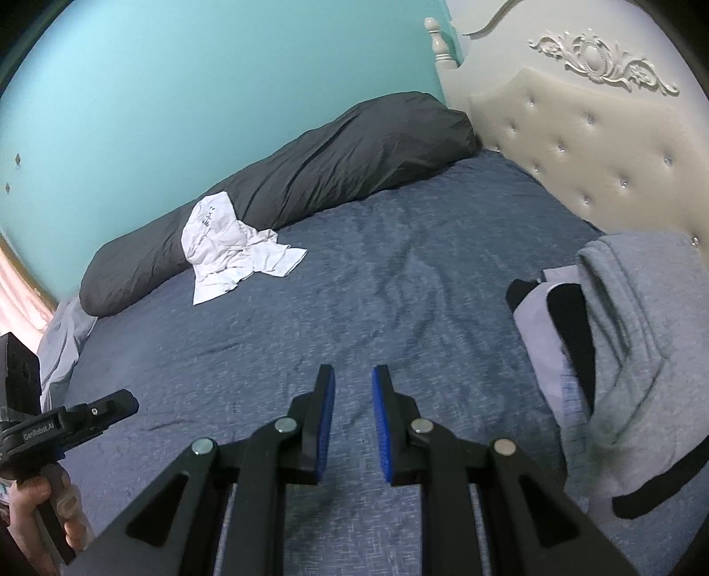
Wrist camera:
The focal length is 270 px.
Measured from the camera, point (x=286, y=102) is 76.2 cm away.
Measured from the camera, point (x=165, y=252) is 79.4 cm away.
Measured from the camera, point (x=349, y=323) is 49.9 cm away.
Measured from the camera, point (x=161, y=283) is 85.1 cm away.
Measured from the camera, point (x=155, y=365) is 57.7 cm away.
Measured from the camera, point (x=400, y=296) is 50.3 cm away.
